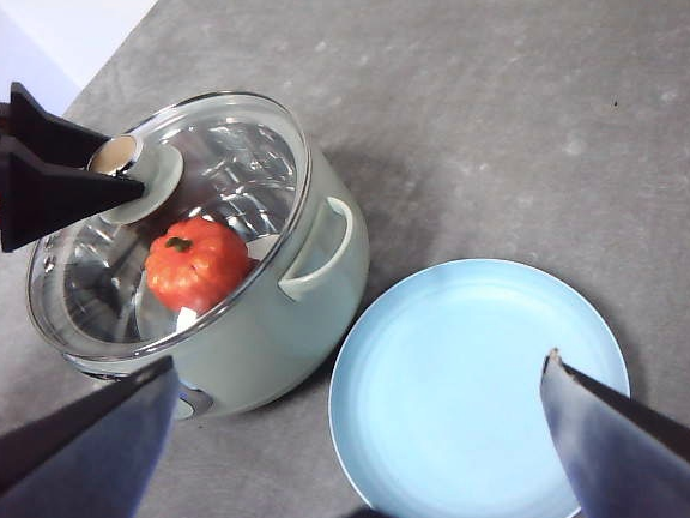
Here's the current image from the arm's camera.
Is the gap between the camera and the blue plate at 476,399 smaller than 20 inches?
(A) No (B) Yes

(B) Yes

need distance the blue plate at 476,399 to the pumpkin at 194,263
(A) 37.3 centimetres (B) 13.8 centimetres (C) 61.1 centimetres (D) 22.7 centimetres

(D) 22.7 centimetres

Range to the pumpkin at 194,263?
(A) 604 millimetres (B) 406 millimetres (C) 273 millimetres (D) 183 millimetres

(B) 406 millimetres

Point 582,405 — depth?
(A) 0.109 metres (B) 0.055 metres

(A) 0.109 metres

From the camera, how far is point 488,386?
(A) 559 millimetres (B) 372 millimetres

(B) 372 millimetres

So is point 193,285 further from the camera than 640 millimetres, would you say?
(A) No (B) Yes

(A) No

